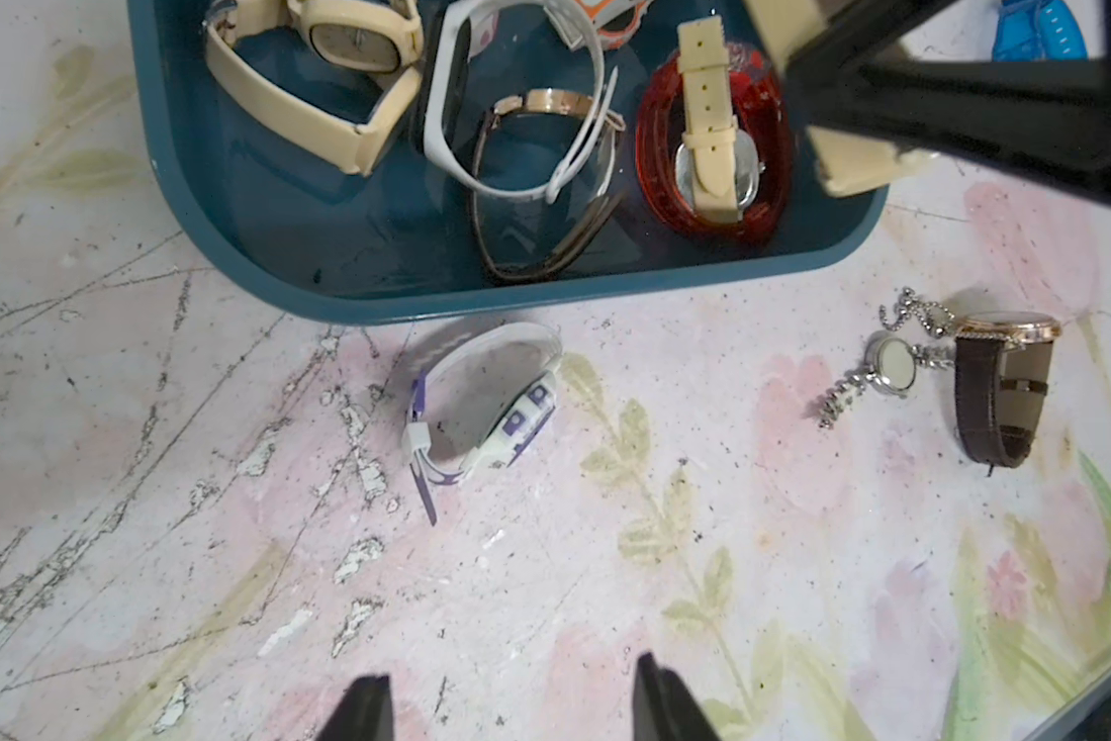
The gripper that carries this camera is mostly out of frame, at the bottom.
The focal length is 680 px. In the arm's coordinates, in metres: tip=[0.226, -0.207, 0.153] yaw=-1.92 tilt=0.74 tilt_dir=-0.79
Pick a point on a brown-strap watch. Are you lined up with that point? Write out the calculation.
Brown-strap watch: pixel (1001, 390)
Spot straight below the gripper: (359, 574)
Error right in the image ≈ 0.315 m
Error up in the image ≈ 0.066 m
Image right, in the arm's axes = (cos(yaw), sin(yaw)) = (cos(-1.92), sin(-1.92)) = (-0.342, -0.940)
Image up, in the arm's axes = (-sin(yaw), cos(yaw)) = (0.940, -0.342)
Move = error right × image right + error up × image up = 0.315 × (-0.342, -0.940) + 0.066 × (0.940, -0.342) = (-0.046, -0.319) m
New position = tip + move = (0.226, -0.207) + (-0.046, -0.319) = (0.180, -0.526) m
Distance to move = √((-0.046)² + (-0.319)²) = 0.322 m
Lined up (within 0.02 m)? 0.322 ≥ 0.02, so no
